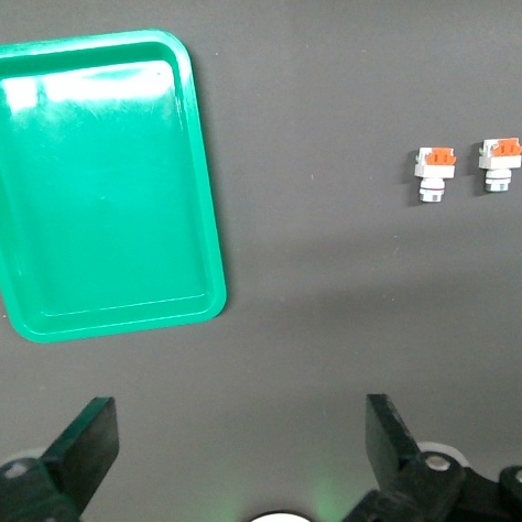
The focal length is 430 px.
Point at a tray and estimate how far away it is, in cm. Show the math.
Position in the image: (76, 133)
Edge pixels: (58, 40), (104, 333)
Size in the image = √((104 - 58)² + (333 - 40)²) = 297 px
Real size ≈ 33.3 cm
Depth = focal length · real size / size in the image = 430 · 33.3 / 297 = 48.2 cm
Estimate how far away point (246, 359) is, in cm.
58.0
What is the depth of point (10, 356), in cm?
55.6
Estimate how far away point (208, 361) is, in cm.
57.8
